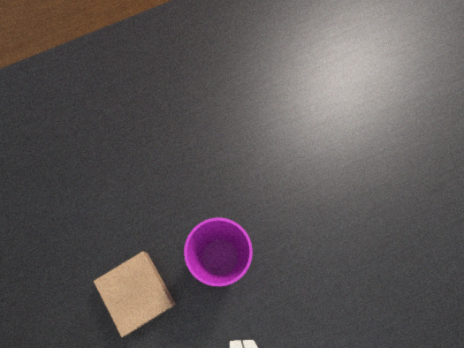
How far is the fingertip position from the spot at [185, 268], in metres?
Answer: 0.310 metres
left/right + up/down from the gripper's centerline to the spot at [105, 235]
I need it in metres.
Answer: 0.153 metres left, then 0.012 metres up
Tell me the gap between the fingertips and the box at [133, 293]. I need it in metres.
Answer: 0.299 metres
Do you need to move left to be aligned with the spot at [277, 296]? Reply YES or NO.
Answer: NO
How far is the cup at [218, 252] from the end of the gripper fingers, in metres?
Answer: 0.304 metres
